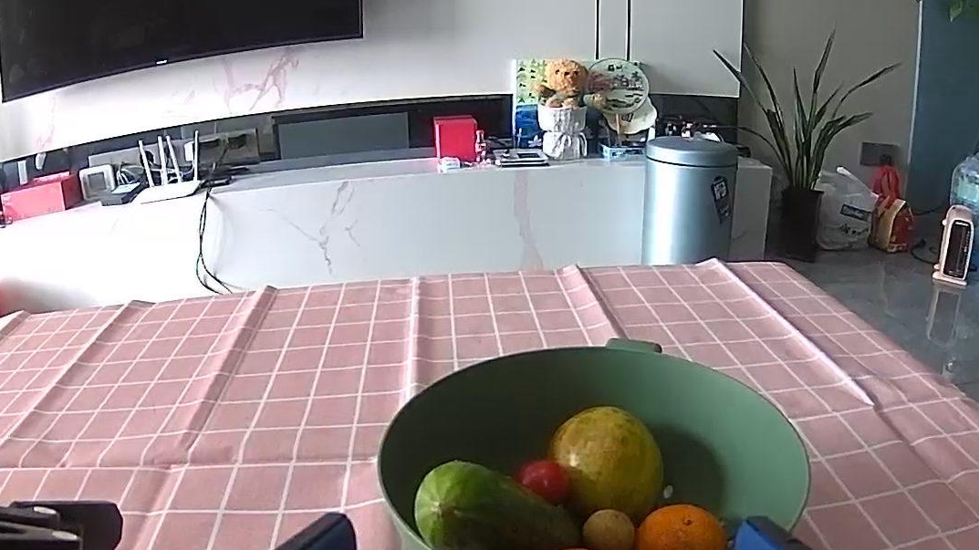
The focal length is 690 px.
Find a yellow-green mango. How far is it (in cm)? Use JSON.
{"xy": [606, 462], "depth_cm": 33.6}
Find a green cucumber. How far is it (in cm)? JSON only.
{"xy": [490, 522], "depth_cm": 22.4}
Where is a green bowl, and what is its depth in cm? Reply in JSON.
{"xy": [768, 476], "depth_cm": 32.3}
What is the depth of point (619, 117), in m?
1.959
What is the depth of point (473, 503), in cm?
21.4
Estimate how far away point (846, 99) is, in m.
2.138
